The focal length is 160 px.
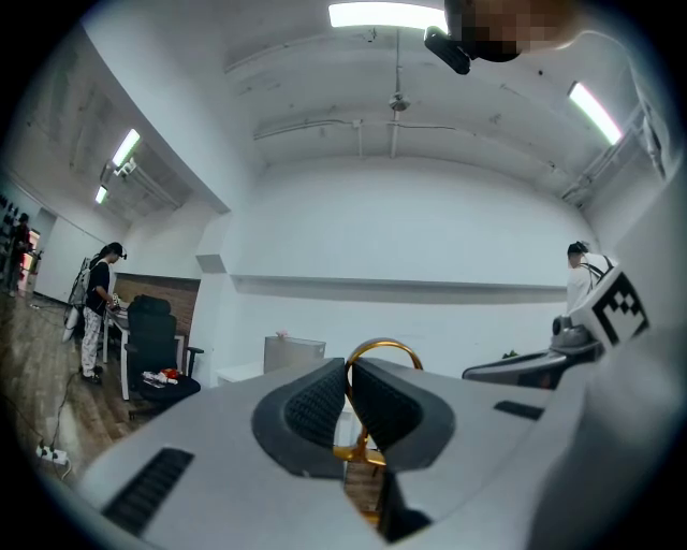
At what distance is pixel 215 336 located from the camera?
3.889 ft

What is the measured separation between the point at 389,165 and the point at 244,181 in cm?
170.2

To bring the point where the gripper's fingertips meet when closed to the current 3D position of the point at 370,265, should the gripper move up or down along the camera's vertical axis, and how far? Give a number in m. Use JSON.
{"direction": "up", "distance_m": 0.122}

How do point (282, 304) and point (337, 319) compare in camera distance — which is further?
point (282, 304)

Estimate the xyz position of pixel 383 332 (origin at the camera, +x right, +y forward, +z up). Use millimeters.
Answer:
(306, 1216, -456)

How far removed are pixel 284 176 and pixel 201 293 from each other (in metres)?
1.668

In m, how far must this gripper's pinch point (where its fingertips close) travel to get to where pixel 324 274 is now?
1.175

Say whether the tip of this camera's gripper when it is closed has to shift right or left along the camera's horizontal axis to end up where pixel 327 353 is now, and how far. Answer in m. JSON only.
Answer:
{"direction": "left", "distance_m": 0.144}

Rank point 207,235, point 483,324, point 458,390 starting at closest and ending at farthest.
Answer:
point 458,390
point 483,324
point 207,235

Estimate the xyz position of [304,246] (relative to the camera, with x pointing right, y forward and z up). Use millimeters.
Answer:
(-356, 1385, 247)

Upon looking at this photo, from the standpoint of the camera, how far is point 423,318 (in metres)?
1.206

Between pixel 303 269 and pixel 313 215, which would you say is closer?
pixel 303 269

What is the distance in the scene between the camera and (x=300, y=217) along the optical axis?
4.948 ft

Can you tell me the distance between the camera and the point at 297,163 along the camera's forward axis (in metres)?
1.852

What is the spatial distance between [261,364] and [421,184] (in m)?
2.212

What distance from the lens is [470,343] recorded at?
108.3 cm

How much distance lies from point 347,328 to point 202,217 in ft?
8.660

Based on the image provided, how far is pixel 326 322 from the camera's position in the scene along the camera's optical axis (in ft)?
4.262

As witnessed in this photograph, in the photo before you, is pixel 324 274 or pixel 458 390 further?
pixel 324 274

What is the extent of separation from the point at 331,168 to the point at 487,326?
7.548 feet

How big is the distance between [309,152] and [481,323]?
8.710ft

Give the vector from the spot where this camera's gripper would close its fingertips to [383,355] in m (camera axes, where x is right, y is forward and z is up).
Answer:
(0.292, 1.046, -0.567)

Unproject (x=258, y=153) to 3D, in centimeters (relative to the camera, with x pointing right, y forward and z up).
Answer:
(-114.5, 169.2, 161.0)

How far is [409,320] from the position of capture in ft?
3.990

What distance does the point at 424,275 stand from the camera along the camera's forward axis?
3.834 ft

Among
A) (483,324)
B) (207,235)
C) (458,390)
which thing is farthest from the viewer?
(207,235)

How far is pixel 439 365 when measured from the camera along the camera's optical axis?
107.5cm
